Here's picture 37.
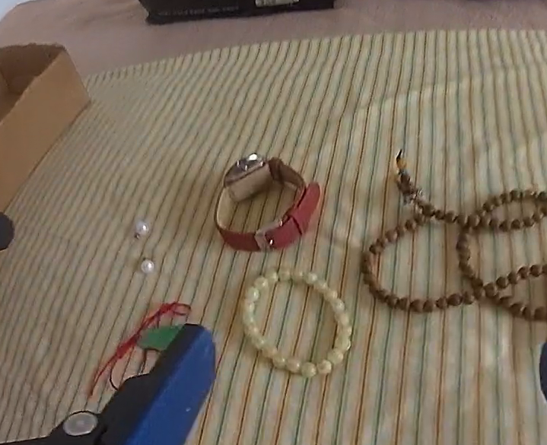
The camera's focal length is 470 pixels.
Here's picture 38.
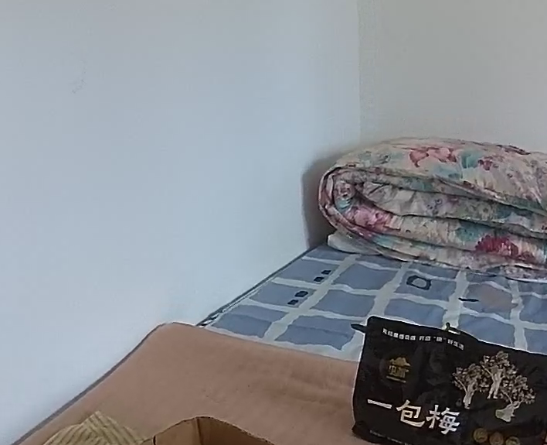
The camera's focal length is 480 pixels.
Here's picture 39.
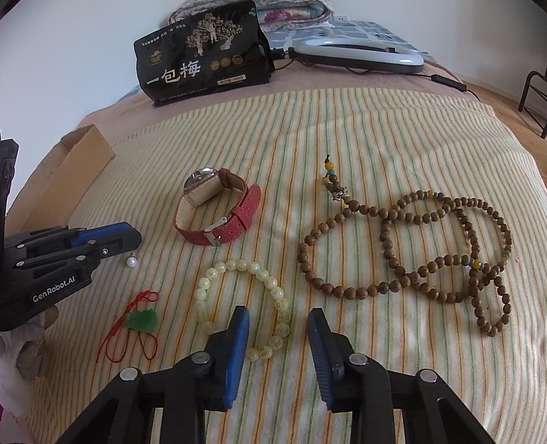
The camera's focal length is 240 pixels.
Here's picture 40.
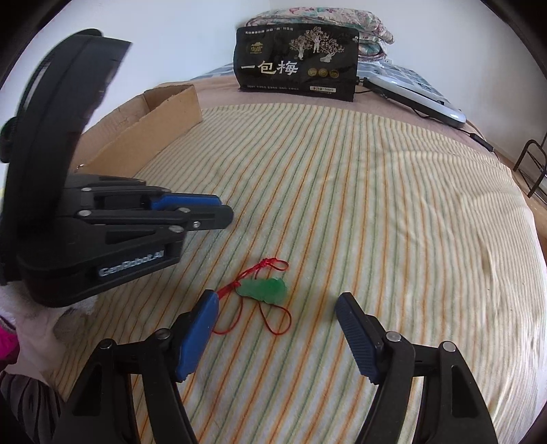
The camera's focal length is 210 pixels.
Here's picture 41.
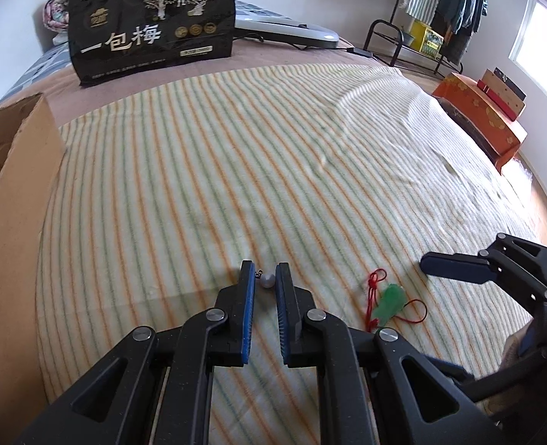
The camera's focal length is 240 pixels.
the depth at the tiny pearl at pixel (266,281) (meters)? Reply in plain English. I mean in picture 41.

Its depth is about 0.120 m.

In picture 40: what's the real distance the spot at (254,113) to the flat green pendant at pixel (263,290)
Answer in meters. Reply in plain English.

About 0.258 m, straight-line.

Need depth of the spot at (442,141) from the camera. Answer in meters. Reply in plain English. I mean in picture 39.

Roughly 0.183 m from the viewpoint.

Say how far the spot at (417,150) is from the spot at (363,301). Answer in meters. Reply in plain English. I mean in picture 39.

0.146 m

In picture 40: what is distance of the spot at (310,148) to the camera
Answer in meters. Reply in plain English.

Approximately 0.208 m.

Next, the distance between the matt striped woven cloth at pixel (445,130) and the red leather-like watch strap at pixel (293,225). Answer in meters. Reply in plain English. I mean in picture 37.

I'd say 0.126 m.

